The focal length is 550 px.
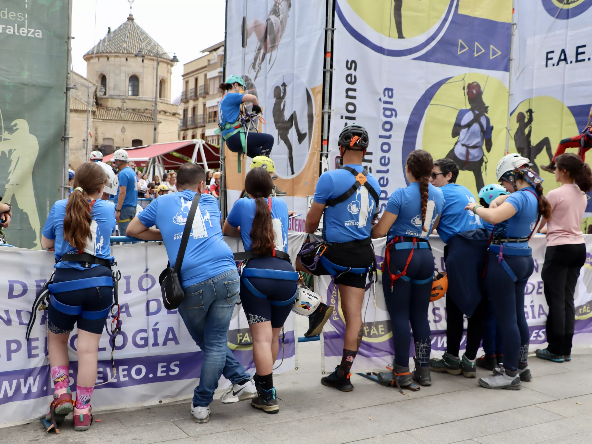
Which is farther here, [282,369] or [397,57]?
[397,57]

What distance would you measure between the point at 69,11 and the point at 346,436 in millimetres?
6809

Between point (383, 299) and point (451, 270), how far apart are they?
2.21ft

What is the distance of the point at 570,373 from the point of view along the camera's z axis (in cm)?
539

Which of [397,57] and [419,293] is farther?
[397,57]

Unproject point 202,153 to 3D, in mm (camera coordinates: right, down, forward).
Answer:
(-4102, -2989, 23977)

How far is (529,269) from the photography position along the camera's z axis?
4797mm

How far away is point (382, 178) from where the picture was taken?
25.3 feet

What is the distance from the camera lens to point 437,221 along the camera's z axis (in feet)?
15.9

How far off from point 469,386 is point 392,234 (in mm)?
1550

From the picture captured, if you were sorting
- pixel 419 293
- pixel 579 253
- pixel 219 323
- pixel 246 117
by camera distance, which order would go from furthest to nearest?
pixel 246 117, pixel 579 253, pixel 419 293, pixel 219 323

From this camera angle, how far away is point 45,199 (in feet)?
25.6

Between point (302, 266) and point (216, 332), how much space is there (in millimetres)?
1055

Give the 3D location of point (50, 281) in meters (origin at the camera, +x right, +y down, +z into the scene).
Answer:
(-1.68, 0.41, 3.76)

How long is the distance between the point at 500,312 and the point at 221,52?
60367mm

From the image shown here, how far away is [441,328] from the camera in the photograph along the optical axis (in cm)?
549

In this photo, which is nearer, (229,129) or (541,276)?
(541,276)

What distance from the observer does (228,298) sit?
12.8 ft

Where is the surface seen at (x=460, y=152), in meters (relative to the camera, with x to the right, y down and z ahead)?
(2.57, -1.09, 8.61)

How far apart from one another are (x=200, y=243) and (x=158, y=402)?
1394 millimetres

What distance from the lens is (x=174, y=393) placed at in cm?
437

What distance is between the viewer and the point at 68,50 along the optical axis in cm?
762

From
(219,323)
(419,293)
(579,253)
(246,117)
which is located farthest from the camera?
(246,117)
